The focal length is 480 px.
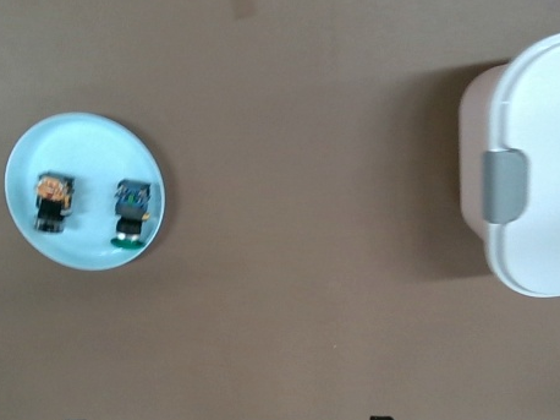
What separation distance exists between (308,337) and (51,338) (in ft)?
1.13

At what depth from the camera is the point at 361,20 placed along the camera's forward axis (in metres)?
0.53

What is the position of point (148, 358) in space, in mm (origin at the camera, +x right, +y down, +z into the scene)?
(-178, 201, 622)

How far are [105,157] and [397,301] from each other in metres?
0.40

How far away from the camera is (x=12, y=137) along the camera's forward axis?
0.54 meters

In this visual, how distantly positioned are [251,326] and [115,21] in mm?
394

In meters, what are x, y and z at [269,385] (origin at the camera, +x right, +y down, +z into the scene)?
(-0.014, 0.242, 0.639)

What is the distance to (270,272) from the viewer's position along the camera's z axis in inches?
23.49

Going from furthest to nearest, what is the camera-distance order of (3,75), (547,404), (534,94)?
1. (547,404)
2. (3,75)
3. (534,94)

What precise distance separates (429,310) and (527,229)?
0.22 metres

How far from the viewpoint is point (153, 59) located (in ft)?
1.73

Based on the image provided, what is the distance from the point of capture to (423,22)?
530mm

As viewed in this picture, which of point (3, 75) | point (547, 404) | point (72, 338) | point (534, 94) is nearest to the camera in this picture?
point (534, 94)

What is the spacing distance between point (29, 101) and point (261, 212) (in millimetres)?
292

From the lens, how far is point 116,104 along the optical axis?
1.768ft

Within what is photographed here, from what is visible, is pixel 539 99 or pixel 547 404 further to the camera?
pixel 547 404

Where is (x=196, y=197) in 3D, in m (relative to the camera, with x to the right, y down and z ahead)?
(-0.101, -0.014, 0.569)

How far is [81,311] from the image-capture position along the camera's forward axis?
602 millimetres

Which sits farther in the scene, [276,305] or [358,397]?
[358,397]

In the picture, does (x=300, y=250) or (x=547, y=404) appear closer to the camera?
(x=300, y=250)

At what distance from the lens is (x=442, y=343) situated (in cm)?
63.1

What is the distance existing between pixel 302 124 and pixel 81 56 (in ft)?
0.84

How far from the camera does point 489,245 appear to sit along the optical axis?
0.44m
